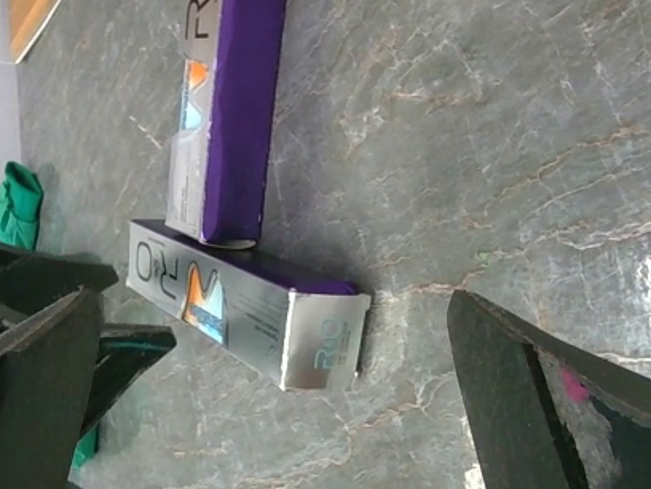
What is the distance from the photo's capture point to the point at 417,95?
0.28 meters

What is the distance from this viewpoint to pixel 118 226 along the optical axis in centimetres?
53.1

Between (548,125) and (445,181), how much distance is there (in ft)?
0.16

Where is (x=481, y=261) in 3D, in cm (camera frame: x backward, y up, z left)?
(-25.4, -0.6, -6.1)

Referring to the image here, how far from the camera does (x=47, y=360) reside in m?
0.11

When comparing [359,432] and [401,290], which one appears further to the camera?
[359,432]

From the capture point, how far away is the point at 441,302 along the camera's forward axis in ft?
0.89

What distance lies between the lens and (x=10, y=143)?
0.81m

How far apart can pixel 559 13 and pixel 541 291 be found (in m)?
0.10

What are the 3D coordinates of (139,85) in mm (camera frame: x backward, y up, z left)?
(-492, 129, 151)

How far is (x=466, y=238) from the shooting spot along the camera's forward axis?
259 millimetres

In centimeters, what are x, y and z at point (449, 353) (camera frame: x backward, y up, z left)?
(-26.8, -4.6, -5.1)

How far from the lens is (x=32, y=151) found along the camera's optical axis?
72.8 cm

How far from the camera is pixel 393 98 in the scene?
11.26 inches

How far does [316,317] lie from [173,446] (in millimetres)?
240

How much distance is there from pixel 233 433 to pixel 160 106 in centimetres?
24.5

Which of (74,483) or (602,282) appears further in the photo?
(74,483)

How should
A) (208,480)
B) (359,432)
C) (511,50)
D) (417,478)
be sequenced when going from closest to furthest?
(511,50) < (417,478) < (359,432) < (208,480)

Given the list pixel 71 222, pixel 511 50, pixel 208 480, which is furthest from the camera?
pixel 71 222

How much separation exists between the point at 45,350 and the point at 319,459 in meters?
0.25

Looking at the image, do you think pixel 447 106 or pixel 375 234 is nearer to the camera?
pixel 447 106

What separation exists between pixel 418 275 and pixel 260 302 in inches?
3.02

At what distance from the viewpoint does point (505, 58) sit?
0.24 meters
